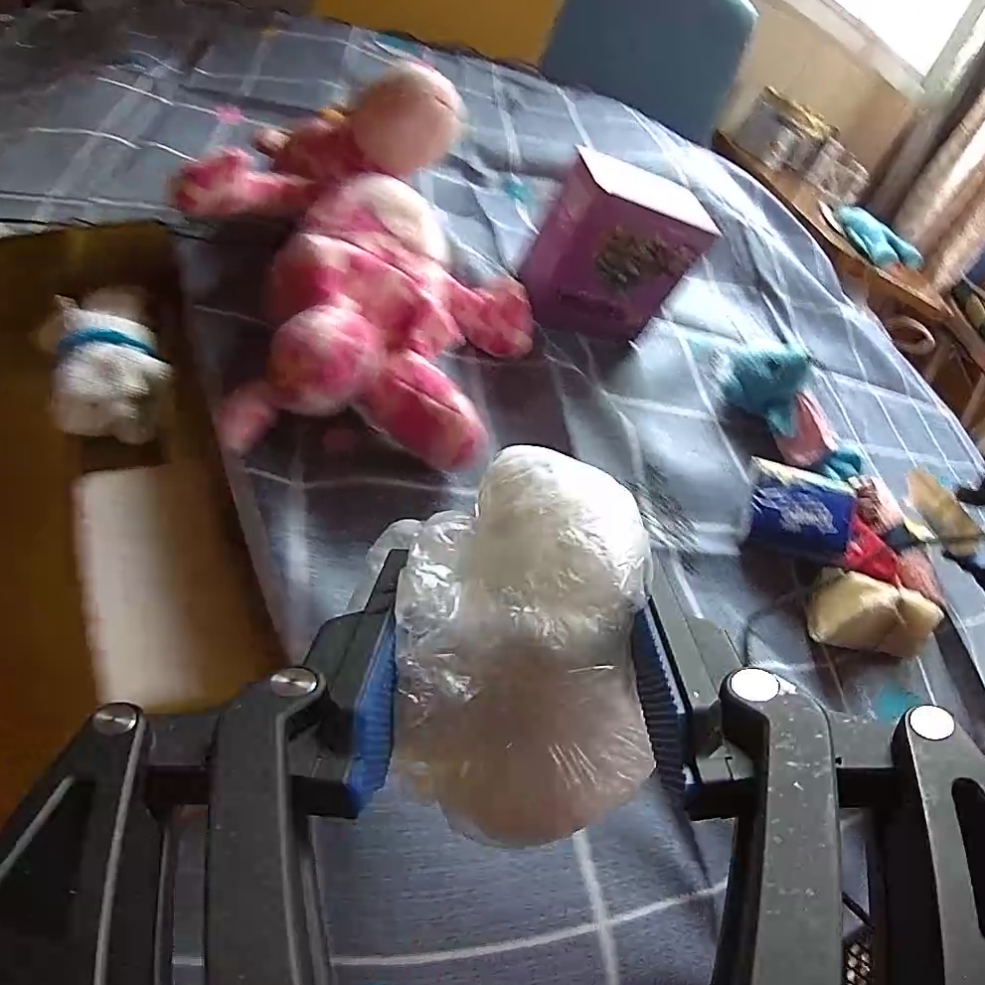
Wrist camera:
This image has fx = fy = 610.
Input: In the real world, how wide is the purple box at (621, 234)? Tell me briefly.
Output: 10.6cm or so.
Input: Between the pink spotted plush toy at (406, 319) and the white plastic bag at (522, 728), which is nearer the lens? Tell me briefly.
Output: The closer one is the white plastic bag.
